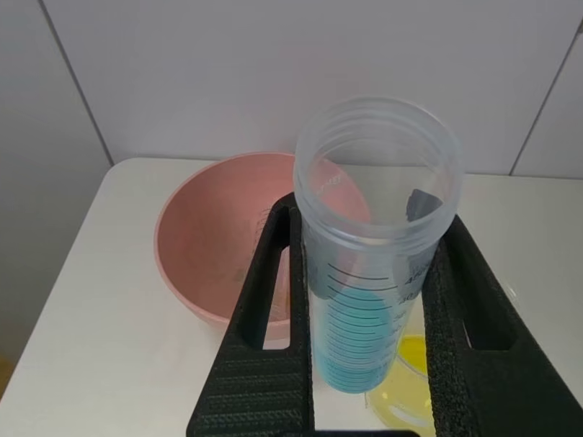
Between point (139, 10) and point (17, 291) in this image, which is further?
point (17, 291)

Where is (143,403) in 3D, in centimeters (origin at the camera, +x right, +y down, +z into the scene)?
(-10.4, 13.0, 33.1)

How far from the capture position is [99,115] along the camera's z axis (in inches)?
17.17

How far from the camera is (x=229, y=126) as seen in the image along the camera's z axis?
43.4 cm

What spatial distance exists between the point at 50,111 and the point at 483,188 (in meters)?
0.41

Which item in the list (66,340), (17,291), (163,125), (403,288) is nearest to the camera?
(403,288)

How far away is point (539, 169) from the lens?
1.454 ft

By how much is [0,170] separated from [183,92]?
24.5 cm

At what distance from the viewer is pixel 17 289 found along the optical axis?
2.388 ft

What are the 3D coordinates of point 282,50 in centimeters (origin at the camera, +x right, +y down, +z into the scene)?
(-0.7, -13.3, 36.8)

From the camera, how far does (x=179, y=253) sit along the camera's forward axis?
341 millimetres

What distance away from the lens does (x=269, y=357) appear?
78 mm

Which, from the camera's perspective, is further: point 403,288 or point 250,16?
point 250,16

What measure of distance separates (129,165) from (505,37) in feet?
1.17

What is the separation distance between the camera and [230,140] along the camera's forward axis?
449 mm

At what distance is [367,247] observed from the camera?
97 mm

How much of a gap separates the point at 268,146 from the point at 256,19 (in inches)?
5.13

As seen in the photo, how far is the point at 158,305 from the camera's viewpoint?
1.243 feet

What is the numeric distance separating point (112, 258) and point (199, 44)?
0.19 m

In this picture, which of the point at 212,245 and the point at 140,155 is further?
the point at 140,155

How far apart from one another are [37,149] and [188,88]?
0.18m

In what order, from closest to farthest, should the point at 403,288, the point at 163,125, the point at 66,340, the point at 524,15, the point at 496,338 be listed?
the point at 496,338, the point at 403,288, the point at 524,15, the point at 66,340, the point at 163,125

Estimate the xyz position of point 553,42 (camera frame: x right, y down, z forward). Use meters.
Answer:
(0.198, -0.134, 0.339)
